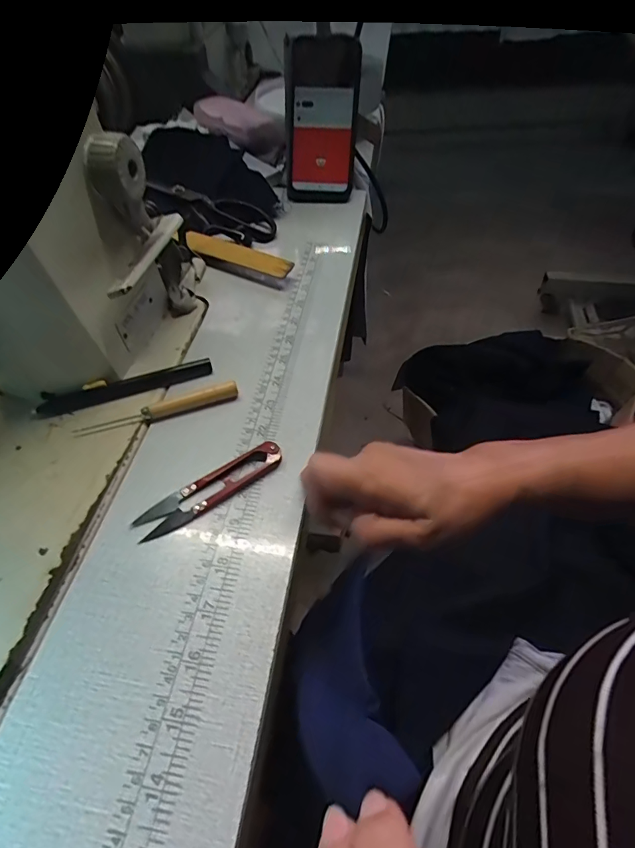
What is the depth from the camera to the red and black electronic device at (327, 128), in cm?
51.2
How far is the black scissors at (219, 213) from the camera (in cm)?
50.2
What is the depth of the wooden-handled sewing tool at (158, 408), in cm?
33.3
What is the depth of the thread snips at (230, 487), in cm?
29.1
